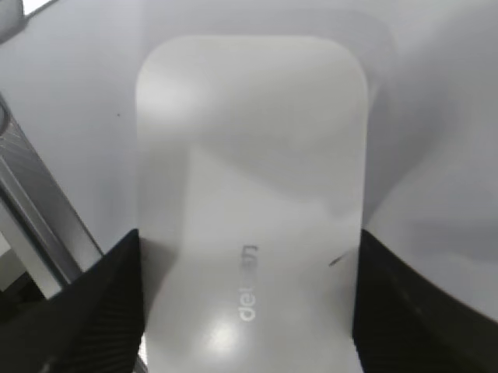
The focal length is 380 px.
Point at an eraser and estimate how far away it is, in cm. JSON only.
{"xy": [249, 140], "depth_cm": 9.7}
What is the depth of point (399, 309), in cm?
7.8
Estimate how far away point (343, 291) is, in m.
0.11
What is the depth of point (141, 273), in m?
0.10
